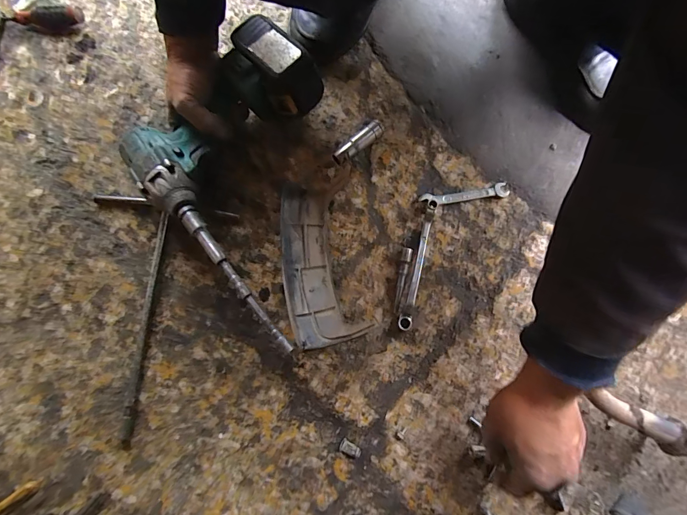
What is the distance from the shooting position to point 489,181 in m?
0.481

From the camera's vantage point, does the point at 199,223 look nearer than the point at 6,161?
Yes

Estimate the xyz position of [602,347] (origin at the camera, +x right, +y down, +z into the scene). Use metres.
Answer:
(0.186, 0.064, 0.266)

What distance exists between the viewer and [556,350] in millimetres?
285

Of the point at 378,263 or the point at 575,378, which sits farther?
the point at 378,263

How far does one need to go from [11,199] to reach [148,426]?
1.131 feet

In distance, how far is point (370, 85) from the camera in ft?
1.636

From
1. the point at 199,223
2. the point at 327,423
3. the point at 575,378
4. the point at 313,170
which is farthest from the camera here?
the point at 313,170

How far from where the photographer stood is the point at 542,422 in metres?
0.318

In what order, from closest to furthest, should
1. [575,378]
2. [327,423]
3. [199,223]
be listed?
[575,378] → [199,223] → [327,423]

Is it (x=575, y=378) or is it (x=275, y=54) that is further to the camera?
(x=275, y=54)

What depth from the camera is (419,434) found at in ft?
1.416

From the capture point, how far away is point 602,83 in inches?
18.55

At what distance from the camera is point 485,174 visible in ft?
1.582

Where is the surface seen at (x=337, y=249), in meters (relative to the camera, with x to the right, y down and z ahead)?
(-0.009, -0.011, 0.462)

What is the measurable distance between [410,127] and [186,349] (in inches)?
16.12

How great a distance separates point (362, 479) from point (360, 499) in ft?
0.065

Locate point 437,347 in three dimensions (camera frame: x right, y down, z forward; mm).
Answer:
(114, 110, 449)

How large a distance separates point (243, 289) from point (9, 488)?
1.176 feet

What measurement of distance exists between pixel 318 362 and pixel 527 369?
227 mm

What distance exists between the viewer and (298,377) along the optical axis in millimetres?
440

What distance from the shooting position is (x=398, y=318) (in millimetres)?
449

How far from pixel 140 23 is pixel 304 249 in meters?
0.417
